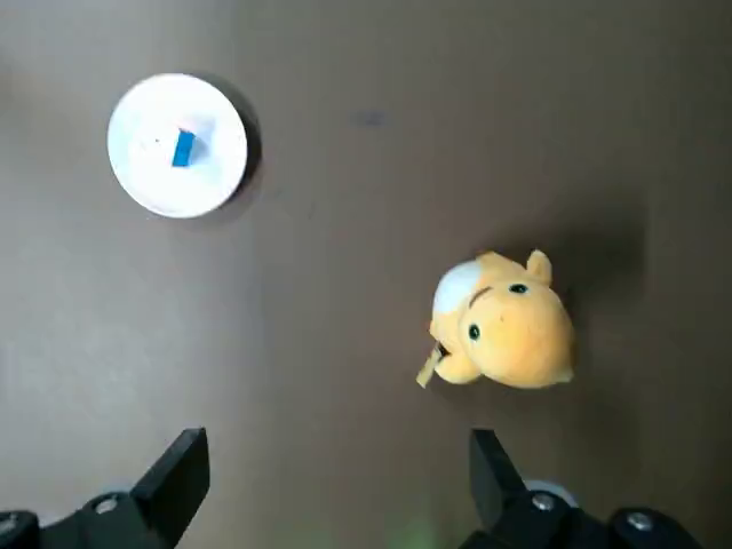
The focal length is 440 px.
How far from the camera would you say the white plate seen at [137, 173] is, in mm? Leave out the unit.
596
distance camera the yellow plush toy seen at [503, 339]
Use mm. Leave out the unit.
418
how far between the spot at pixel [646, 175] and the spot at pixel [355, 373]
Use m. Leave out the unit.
0.496
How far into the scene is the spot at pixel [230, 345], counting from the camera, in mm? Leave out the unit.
639
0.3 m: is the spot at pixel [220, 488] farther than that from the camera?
yes
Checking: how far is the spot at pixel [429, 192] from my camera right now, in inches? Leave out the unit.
24.1
